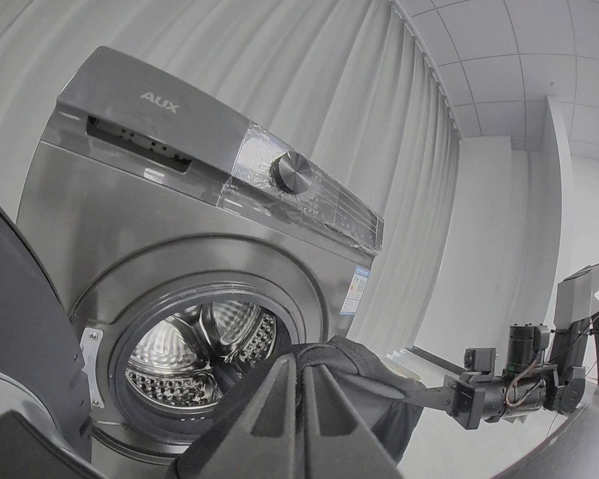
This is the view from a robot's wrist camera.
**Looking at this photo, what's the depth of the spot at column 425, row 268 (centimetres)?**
185.0 cm

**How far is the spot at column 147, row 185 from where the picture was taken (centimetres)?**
19.0 cm

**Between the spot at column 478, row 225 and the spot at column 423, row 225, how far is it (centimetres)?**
106.7 cm

